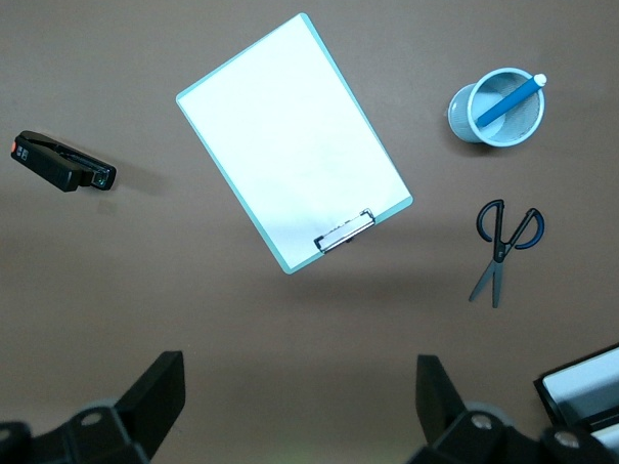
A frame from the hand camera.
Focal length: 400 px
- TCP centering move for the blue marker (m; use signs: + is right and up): (0.24, 0.18)
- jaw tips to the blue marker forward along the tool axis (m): 0.30
